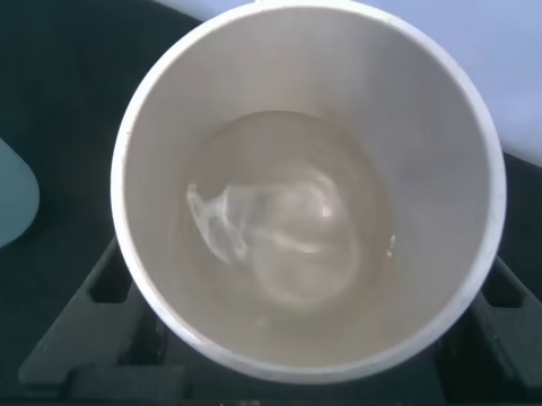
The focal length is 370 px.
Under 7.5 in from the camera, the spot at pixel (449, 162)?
yes
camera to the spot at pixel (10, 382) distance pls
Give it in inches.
The spot at pixel (10, 382) sits about 8.3 in away.
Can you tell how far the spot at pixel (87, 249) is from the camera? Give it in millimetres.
240 mm from the camera.
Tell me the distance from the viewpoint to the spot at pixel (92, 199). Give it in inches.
Maybe 9.8 in.
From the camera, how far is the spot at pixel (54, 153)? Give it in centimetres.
Somewhere near 24.9 cm.
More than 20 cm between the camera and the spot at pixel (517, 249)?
yes
